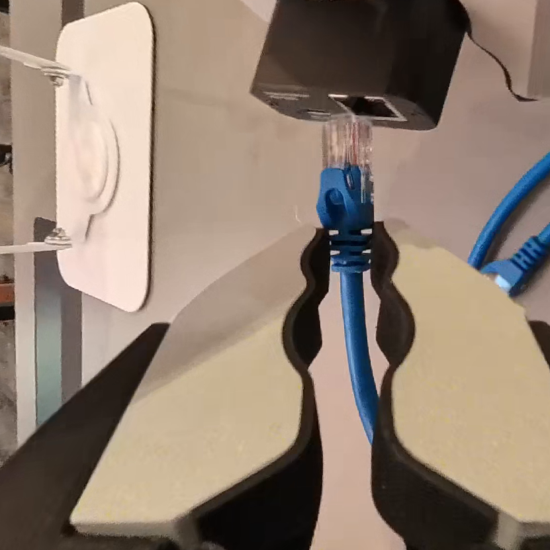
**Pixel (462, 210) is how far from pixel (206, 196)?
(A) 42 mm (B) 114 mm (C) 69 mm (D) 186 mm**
(D)

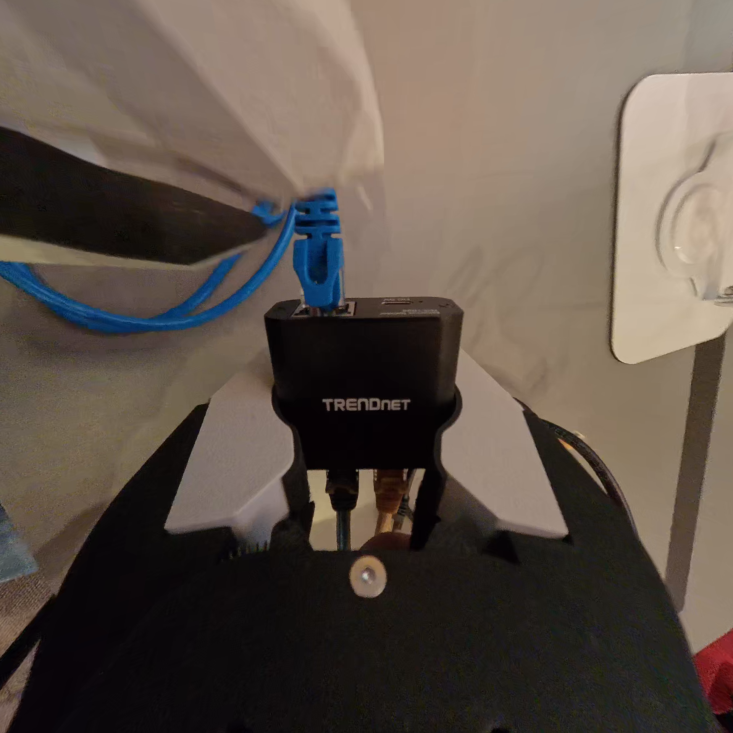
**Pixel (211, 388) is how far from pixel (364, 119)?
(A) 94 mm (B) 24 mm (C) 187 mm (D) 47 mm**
(C)

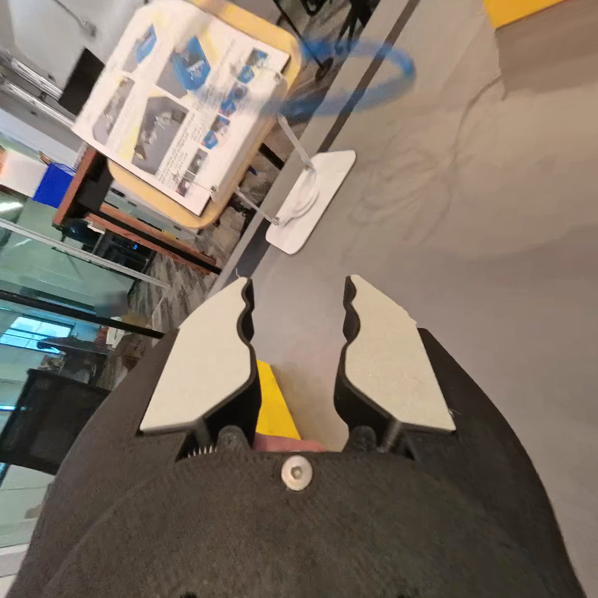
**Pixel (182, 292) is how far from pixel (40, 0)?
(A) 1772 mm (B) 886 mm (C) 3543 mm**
(C)

